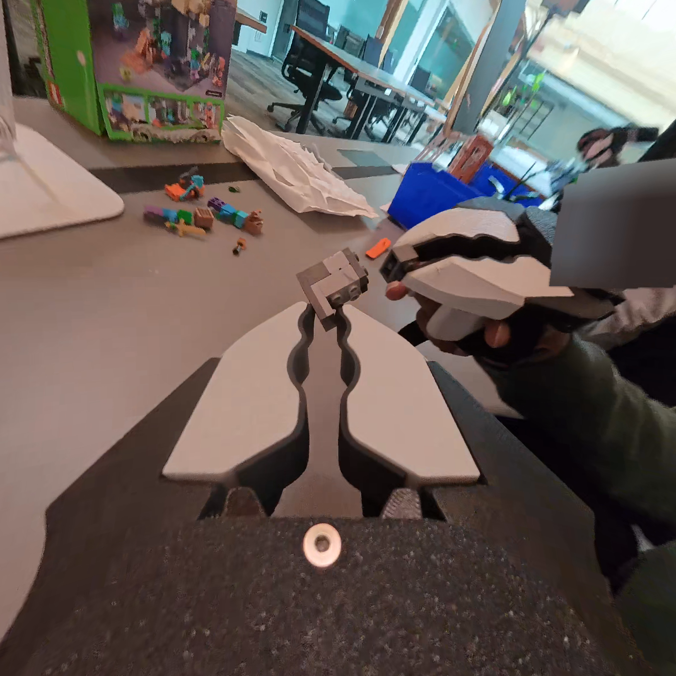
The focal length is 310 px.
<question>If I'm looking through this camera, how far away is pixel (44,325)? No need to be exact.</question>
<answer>~19 cm.</answer>
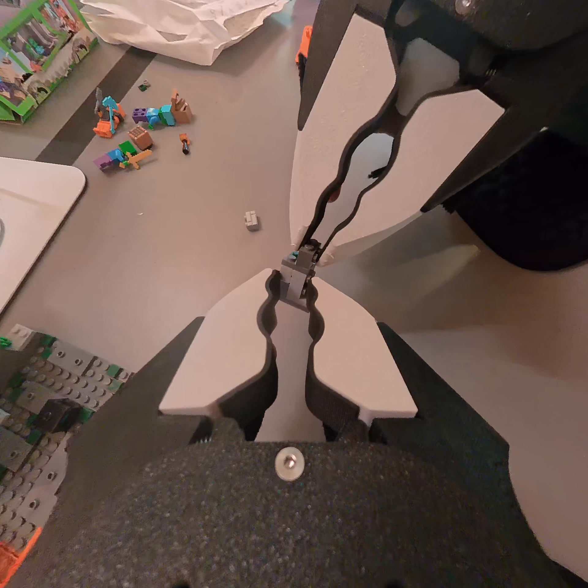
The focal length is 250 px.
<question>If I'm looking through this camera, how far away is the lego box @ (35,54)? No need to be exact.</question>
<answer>~30 cm.</answer>
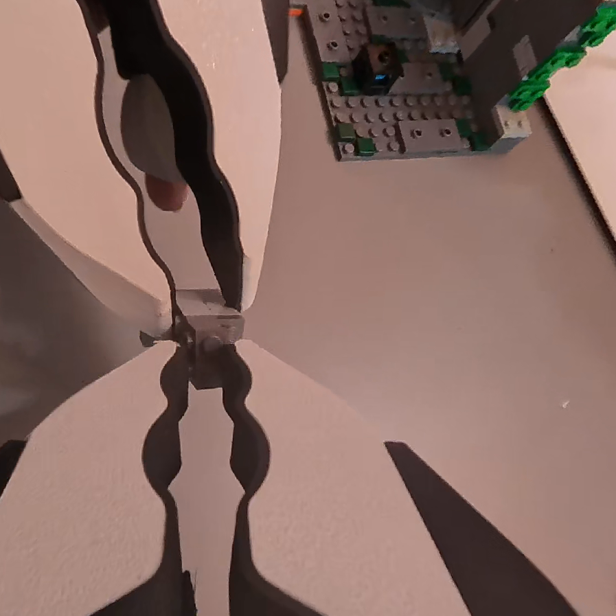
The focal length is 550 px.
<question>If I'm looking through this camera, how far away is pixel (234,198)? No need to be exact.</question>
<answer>~14 cm.</answer>
